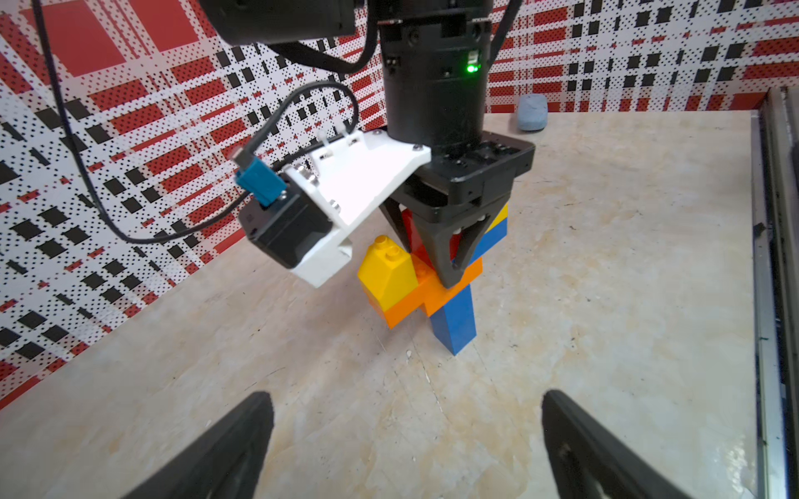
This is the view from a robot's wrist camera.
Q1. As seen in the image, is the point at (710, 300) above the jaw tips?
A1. yes

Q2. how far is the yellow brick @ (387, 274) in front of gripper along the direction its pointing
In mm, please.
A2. about 91 mm

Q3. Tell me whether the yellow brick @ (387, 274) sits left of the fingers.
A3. yes

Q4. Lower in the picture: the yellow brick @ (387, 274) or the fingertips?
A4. the fingertips

